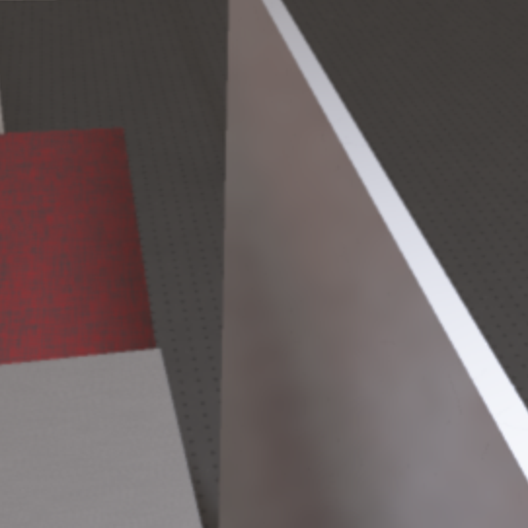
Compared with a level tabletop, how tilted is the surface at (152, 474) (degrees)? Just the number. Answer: 0
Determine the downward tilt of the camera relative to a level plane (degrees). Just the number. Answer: 32
